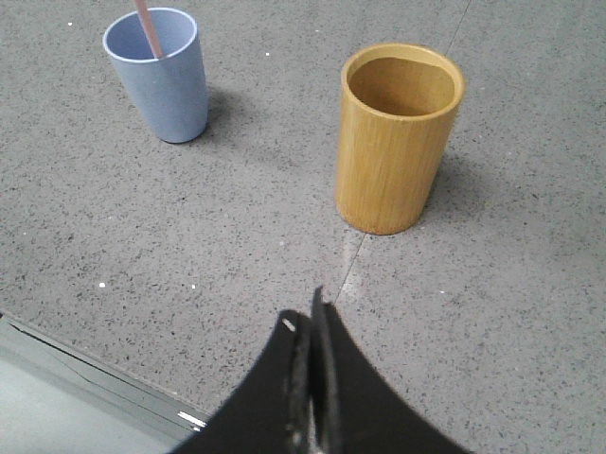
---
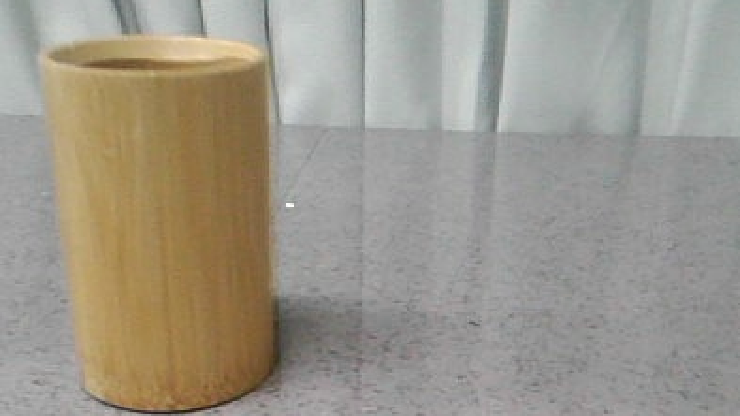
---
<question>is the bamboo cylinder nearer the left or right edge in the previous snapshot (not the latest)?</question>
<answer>Right.</answer>
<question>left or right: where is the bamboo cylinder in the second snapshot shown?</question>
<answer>Left.</answer>
